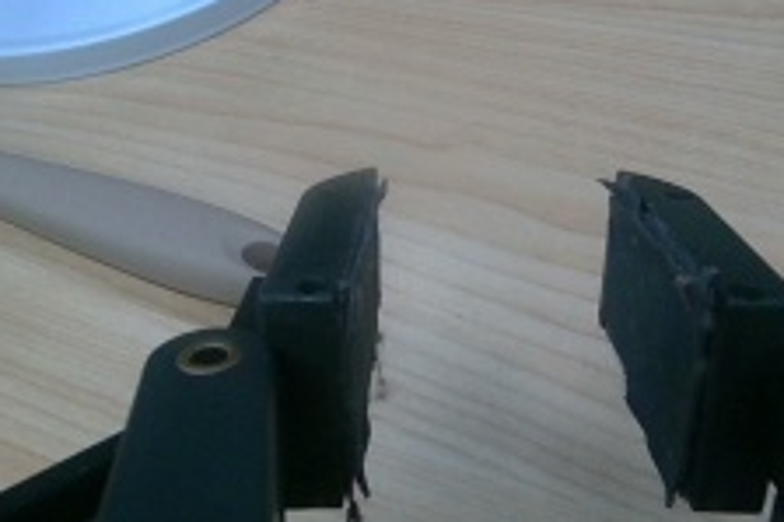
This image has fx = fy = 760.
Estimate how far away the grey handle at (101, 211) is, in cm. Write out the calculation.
Actual size ≈ 2.1 cm
Edges: (87, 253), (112, 180)
Size in the image = √((112 - 87)² + (253 - 180)²) = 77 px
Depth = focal length · actual size / size in the image = 760 · 2.1 / 77 = 20.7 cm
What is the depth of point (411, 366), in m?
0.174
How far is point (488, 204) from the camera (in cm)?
20.4
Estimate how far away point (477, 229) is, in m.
0.198
